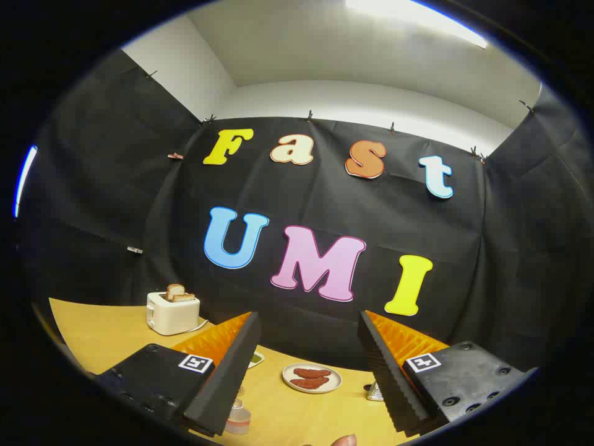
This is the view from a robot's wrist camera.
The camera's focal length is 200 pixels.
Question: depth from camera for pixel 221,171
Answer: 1.071 m from the camera.

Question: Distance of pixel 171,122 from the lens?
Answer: I'd say 1.066 m.

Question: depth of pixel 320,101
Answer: The depth is 1.214 m.

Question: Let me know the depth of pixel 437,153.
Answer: I'd estimate 0.798 m.

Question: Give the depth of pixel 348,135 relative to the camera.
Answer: Its depth is about 0.941 m.

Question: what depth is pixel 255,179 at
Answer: It's about 0.988 m away.

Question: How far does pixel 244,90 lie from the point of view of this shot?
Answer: About 1.559 m from the camera.

